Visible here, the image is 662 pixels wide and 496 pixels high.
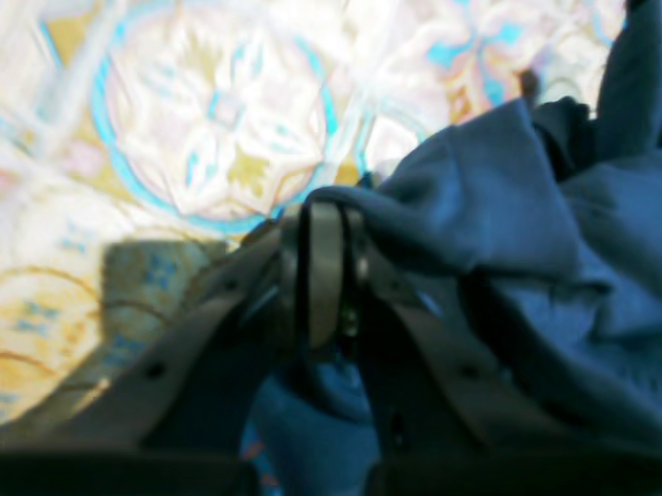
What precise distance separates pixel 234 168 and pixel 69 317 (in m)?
0.075

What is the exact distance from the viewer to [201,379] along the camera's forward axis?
0.067 m

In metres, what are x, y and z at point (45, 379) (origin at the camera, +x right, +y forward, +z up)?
(-0.093, 0.118, -0.043)

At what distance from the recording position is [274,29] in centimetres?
14.5

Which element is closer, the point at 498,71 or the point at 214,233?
the point at 214,233

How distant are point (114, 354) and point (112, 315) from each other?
0.013 m

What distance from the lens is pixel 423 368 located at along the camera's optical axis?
67 mm

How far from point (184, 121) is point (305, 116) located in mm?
46

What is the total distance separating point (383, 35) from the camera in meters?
0.162

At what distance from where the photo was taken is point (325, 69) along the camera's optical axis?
0.153m

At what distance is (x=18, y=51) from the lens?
11.6 cm

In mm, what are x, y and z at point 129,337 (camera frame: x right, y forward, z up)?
(-70, 127, -31)

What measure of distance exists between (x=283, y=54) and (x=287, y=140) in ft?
0.111

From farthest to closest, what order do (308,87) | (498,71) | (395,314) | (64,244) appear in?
(498,71) > (308,87) > (64,244) > (395,314)

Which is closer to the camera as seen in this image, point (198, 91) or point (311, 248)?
point (311, 248)

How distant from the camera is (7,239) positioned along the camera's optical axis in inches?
4.52

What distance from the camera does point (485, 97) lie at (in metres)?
0.182

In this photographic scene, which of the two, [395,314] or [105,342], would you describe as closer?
[395,314]

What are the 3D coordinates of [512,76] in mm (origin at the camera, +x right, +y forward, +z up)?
(90, 189, 85)

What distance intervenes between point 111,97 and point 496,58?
0.171 m

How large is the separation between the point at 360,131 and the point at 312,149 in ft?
0.076

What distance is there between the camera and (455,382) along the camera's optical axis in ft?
0.203

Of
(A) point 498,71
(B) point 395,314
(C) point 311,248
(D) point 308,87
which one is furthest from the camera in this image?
(A) point 498,71
